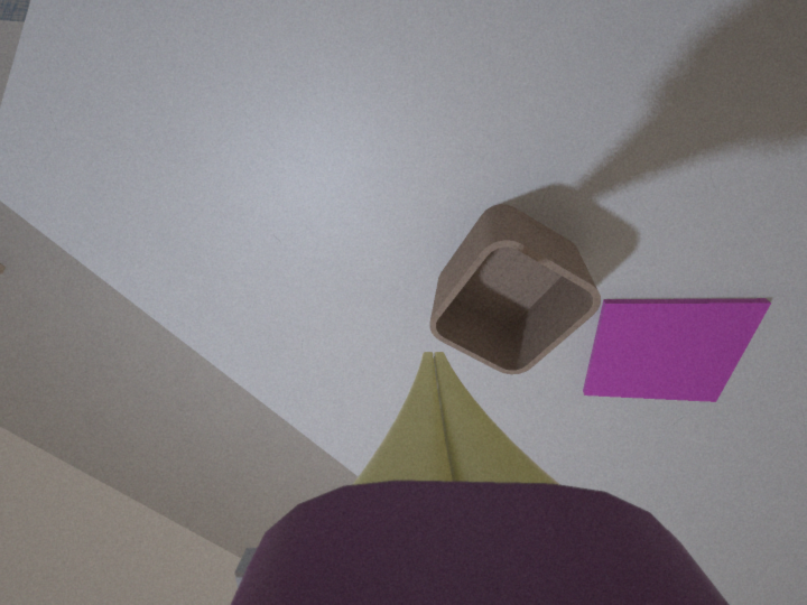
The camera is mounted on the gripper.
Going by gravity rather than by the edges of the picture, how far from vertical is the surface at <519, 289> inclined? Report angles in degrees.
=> About 90°
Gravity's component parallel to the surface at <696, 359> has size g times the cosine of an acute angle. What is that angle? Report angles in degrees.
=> About 90°
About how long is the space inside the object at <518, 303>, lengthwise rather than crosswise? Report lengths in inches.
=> About 3.2 inches
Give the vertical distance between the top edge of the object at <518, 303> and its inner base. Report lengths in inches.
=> About 2.2 inches
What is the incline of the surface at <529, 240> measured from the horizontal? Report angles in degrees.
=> About 90°
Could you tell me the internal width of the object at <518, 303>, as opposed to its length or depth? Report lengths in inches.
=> About 2.9 inches
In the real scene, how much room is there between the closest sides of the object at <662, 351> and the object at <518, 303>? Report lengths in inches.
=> About 1.5 inches
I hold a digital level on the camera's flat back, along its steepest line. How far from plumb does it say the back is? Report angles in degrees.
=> About 53°
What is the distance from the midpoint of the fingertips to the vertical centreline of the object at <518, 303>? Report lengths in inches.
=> About 1.8 inches
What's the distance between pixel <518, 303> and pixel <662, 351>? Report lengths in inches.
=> About 4.9 inches
